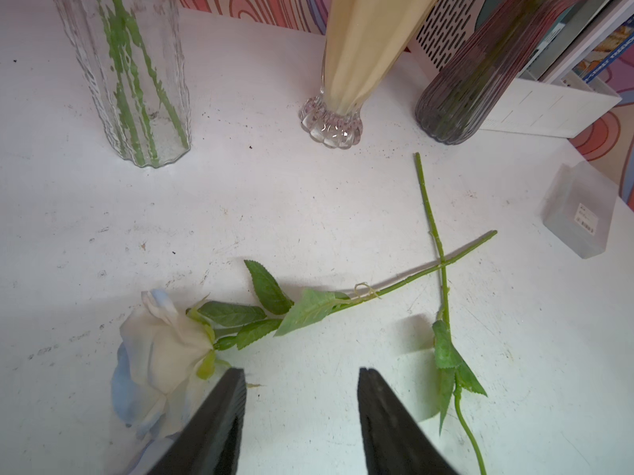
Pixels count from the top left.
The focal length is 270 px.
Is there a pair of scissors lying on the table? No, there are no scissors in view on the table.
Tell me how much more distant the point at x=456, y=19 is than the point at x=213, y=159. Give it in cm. 20.8
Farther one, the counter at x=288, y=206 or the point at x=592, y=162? point at x=592, y=162
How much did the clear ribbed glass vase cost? Can't tell from the photo.
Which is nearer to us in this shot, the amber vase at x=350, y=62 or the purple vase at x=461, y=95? amber vase
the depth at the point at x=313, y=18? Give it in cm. 50.5
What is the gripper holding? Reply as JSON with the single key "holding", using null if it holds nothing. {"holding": null}
